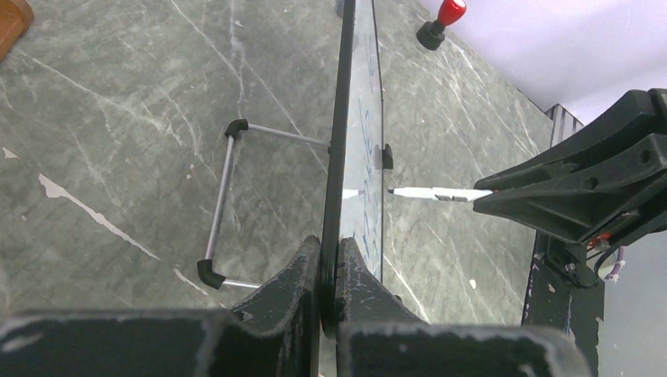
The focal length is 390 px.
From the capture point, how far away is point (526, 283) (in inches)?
17.73

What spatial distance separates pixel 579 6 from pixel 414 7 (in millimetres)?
265

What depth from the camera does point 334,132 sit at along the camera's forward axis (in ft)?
0.517

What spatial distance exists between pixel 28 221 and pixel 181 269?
102mm

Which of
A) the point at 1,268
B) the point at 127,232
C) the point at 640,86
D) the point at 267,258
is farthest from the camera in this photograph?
the point at 640,86

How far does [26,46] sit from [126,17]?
9.0cm

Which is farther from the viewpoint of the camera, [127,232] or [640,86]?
[640,86]

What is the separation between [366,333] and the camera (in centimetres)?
3.3

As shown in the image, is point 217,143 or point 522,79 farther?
point 522,79

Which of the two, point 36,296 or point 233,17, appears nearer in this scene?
point 36,296

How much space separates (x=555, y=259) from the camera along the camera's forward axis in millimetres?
485

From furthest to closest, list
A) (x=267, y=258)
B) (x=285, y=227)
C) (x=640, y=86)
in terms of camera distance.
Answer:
(x=640, y=86), (x=285, y=227), (x=267, y=258)

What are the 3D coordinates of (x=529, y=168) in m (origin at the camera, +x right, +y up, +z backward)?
(0.140, 0.014, -0.271)

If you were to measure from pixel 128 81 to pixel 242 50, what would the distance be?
12.5 cm

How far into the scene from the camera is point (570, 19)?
0.631 meters

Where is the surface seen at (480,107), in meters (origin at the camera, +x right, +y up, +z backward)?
(0.227, 0.124, -0.592)

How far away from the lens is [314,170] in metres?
0.392

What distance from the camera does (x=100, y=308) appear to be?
26.4 cm

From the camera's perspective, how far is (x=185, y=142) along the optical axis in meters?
0.343

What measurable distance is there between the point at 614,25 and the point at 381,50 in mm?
398

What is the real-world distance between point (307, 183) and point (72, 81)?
0.211 meters

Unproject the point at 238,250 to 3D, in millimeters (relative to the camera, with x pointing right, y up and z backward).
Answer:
(-76, -50, -318)

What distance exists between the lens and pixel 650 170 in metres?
0.204
